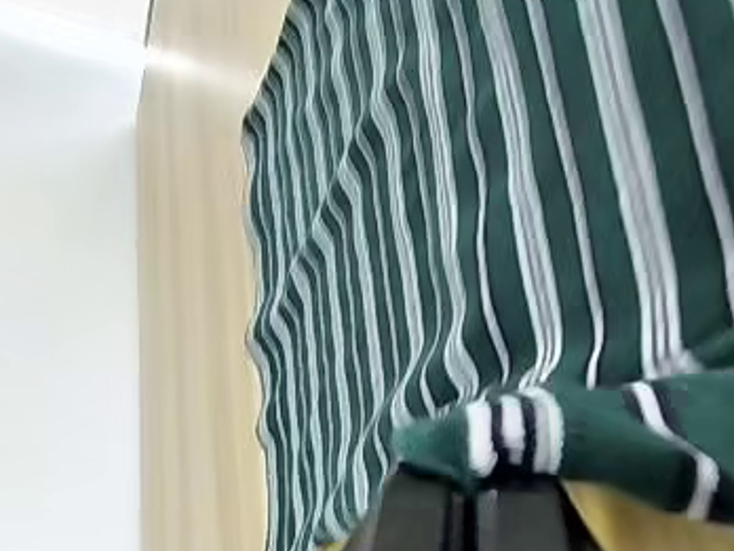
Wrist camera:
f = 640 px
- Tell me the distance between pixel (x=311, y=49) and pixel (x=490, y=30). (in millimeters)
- 172 mm
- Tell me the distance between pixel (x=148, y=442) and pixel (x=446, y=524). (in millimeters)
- 729 mm
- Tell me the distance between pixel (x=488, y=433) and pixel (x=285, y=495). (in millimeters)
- 280 mm
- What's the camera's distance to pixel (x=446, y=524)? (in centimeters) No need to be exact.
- 7 cm
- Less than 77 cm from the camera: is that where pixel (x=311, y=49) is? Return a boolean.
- True
